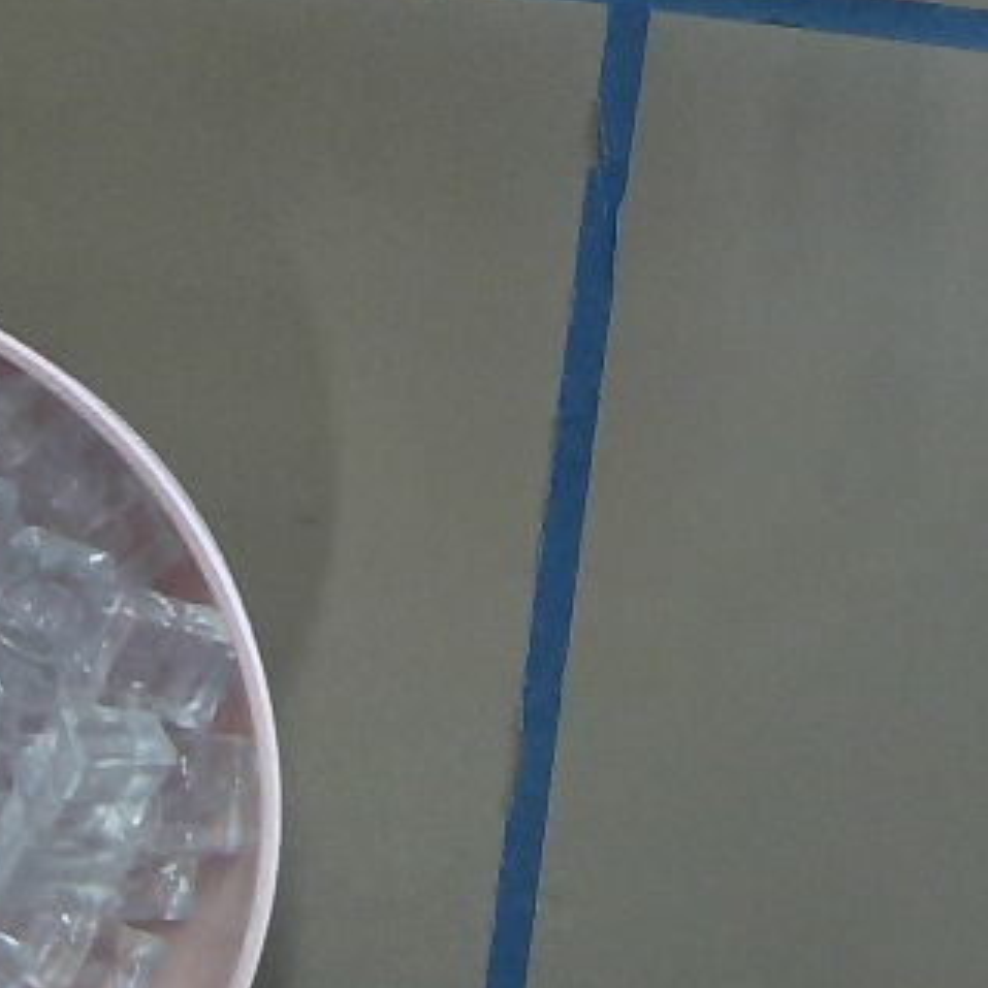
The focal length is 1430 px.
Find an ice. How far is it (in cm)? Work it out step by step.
Location: (171, 667)
Edges: (159, 712), (188, 601)
Span in pixels = √((188 − 159)² + (712 − 601)²) = 115 px
Actual span ≈ 2.2 cm
Distance = focal length × actual span ÷ span in pixels = 1430 × 2.2 ÷ 115 = 27.4 cm
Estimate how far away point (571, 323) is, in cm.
35.2
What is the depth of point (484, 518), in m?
0.35
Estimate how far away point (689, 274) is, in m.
0.35
